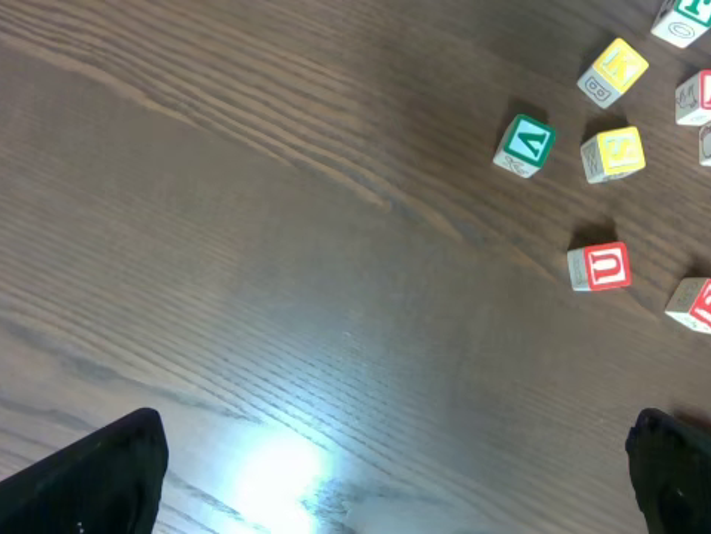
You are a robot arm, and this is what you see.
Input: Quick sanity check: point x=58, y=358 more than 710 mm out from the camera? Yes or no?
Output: no
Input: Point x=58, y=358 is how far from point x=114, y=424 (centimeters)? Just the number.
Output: 33.4
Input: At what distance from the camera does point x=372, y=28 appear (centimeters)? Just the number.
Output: 36.7
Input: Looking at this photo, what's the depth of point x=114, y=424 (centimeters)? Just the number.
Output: 8.7
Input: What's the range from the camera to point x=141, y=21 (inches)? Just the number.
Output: 14.9
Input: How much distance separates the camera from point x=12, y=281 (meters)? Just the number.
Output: 0.374
